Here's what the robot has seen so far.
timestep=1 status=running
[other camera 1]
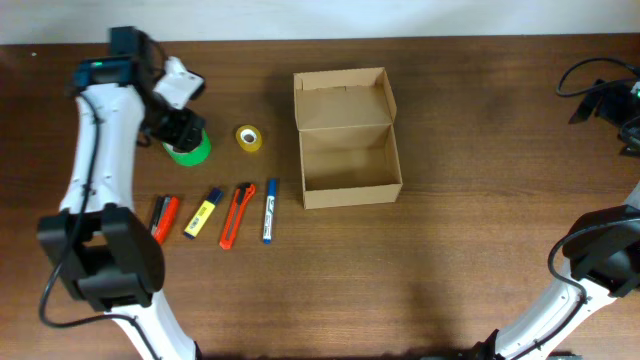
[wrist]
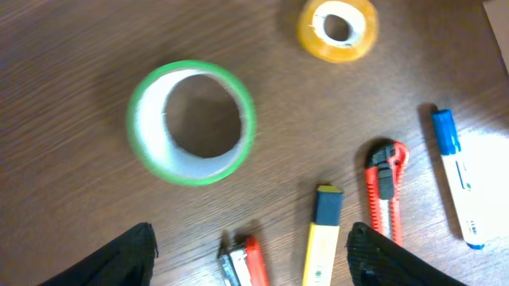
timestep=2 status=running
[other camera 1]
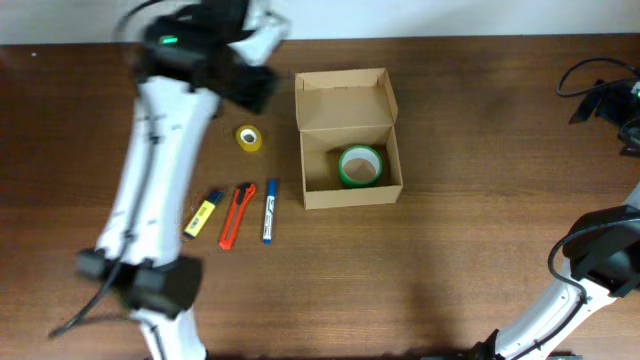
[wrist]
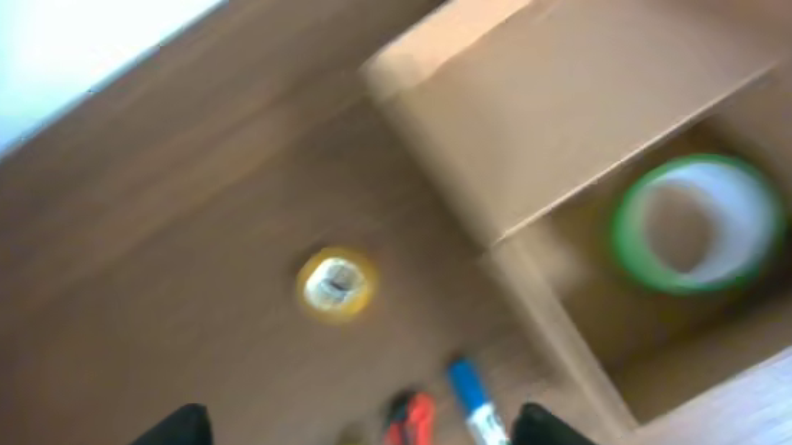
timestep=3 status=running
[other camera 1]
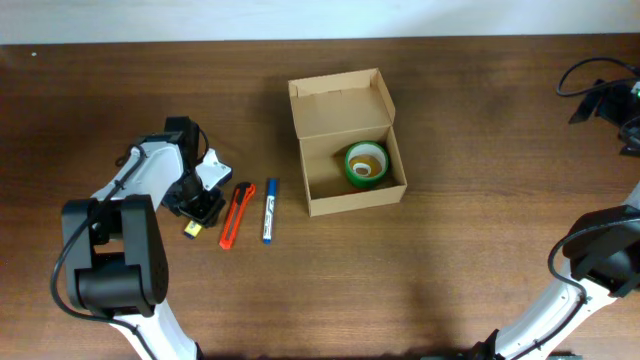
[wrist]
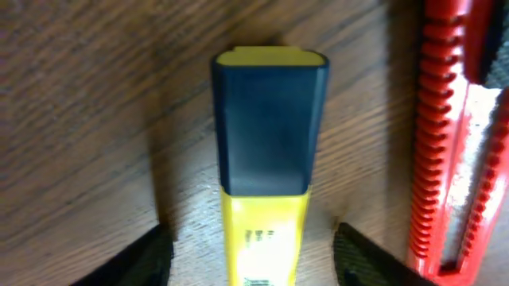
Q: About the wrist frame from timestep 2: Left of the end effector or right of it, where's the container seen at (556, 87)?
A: right
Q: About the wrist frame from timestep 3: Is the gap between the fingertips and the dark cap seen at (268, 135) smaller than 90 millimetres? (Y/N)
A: Y
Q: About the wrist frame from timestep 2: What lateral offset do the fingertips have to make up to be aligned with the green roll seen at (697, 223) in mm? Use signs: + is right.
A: 251
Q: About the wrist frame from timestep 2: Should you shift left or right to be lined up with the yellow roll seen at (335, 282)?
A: left
